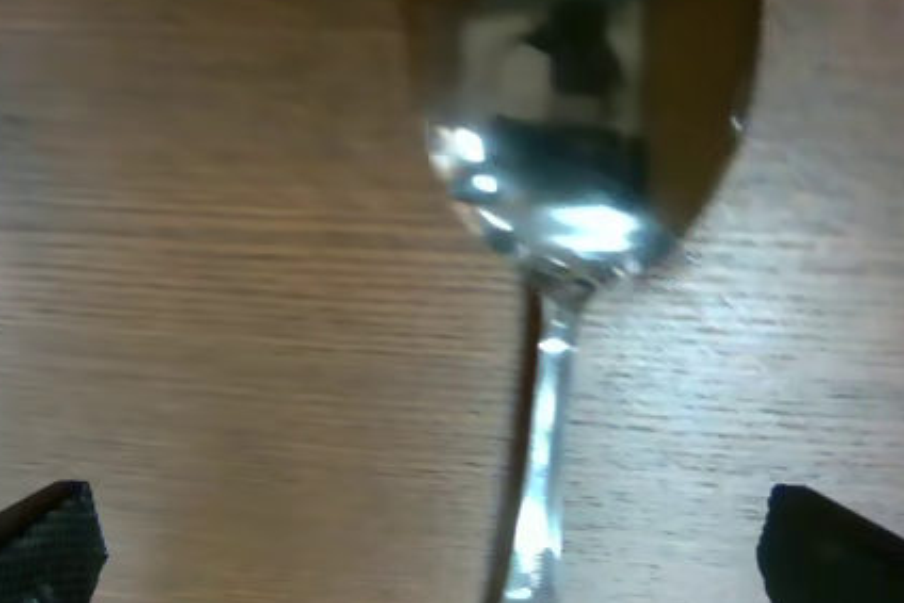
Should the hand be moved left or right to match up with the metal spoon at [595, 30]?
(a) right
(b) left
(a) right
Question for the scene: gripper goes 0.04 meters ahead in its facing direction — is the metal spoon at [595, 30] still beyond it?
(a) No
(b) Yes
(a) No
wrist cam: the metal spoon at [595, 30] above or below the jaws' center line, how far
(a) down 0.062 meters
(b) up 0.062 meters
(b) up 0.062 meters
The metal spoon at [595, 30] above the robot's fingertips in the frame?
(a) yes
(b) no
(a) yes
